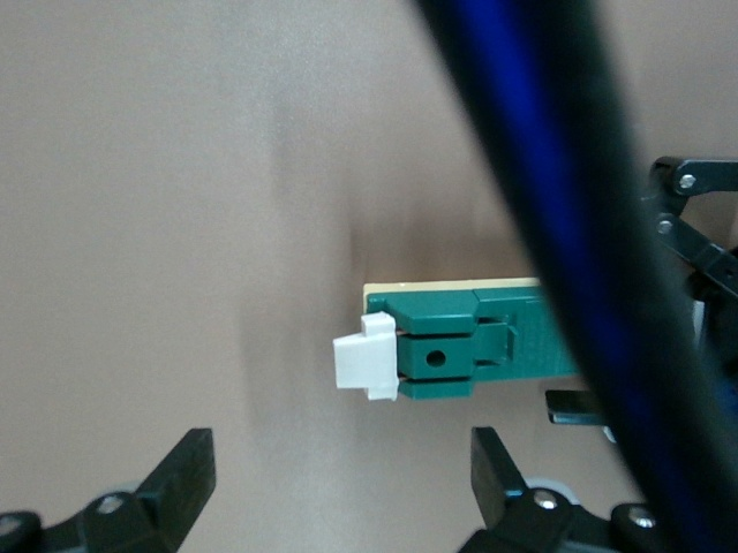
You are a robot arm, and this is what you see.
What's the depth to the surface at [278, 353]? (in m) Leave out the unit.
0.243

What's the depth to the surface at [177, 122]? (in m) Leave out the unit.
0.211

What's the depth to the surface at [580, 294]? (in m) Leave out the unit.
0.192

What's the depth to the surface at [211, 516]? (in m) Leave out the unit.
0.272

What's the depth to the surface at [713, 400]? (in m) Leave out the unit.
0.186

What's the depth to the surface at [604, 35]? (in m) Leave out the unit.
0.205

